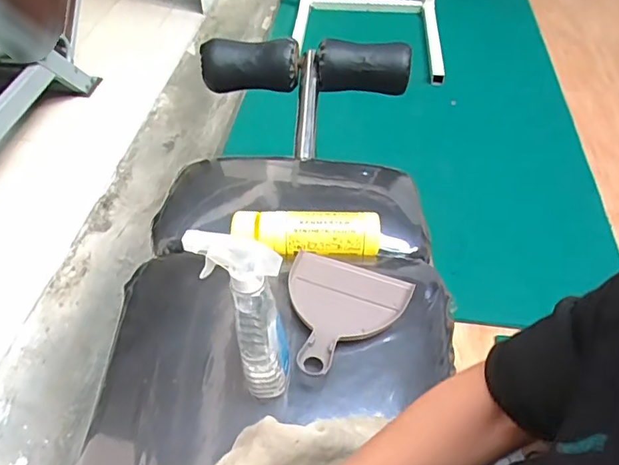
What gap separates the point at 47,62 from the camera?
7.646 ft

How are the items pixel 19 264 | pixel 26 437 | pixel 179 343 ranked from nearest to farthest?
pixel 179 343
pixel 26 437
pixel 19 264

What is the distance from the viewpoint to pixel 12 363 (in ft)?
4.309

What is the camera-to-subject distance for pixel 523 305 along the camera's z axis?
1.803m

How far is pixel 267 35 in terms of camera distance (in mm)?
2771

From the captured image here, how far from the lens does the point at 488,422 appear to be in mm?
351

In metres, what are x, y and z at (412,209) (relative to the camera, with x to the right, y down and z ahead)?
(0.188, -0.041, 0.956)

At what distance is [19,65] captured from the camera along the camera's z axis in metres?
2.322

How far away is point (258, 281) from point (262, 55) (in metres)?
0.948

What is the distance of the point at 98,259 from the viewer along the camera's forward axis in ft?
5.024

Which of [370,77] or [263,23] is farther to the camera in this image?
[263,23]

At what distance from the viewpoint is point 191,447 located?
595 millimetres

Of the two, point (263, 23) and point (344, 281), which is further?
point (263, 23)

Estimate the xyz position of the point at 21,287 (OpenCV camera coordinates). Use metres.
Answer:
(-1.191, 0.226, 2.166)

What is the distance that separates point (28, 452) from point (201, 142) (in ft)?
3.949

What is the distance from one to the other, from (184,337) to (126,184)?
1.218 m

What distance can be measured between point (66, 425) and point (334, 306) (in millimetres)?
857

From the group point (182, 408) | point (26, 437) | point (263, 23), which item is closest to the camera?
point (182, 408)

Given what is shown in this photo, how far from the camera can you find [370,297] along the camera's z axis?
2.299ft

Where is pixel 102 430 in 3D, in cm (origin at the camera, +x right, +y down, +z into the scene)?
(-24.1, 23.0, 60.8)

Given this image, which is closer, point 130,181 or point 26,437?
point 26,437

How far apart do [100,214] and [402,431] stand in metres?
1.539

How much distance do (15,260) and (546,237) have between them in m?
2.080
